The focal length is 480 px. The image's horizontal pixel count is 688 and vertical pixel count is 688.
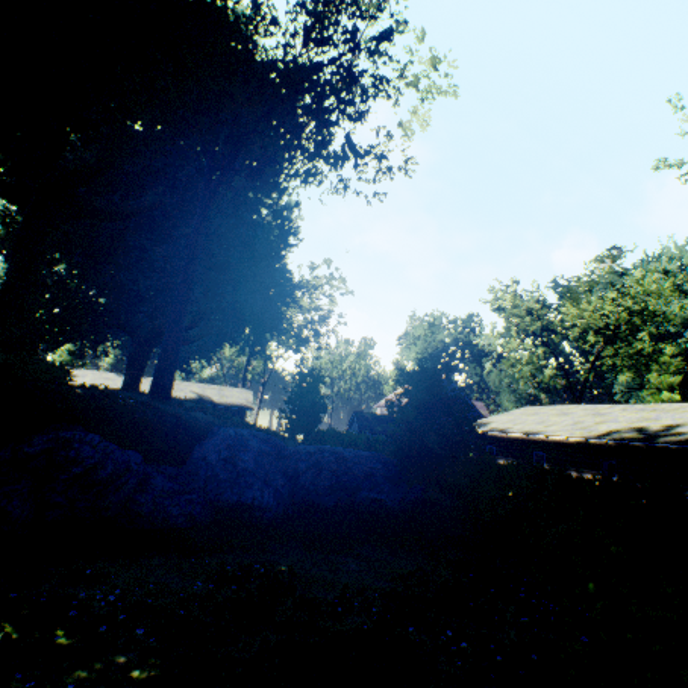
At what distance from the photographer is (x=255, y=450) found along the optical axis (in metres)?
15.2

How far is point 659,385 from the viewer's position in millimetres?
65984

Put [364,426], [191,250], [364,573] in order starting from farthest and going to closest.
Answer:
1. [364,426]
2. [191,250]
3. [364,573]

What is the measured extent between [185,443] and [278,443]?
2.84 meters

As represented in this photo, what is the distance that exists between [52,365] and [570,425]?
24819mm

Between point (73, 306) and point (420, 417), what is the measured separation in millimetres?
31625

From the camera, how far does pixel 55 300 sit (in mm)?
36479

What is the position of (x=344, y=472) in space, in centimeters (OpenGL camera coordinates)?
(2, -373, -1491)

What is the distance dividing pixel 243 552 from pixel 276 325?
37.4m

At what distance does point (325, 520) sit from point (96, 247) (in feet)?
95.6

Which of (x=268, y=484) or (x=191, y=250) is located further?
(x=191, y=250)

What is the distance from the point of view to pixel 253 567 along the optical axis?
34.0 feet

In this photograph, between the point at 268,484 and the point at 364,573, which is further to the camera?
the point at 268,484

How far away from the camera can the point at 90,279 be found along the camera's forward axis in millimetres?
39939

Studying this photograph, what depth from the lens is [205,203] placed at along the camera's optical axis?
19344 millimetres

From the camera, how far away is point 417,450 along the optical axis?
14593 mm

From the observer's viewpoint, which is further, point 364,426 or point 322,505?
point 364,426

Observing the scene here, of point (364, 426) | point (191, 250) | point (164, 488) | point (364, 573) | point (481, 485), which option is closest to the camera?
point (364, 573)

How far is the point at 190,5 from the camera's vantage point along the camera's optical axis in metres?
20.6

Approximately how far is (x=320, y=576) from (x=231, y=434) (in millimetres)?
5963

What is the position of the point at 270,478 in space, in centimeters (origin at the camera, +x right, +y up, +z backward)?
(-213, -382, -1465)

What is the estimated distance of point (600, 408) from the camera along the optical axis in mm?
29575

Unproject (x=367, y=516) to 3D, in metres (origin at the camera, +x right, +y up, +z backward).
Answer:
(0.72, -5.20, -15.56)
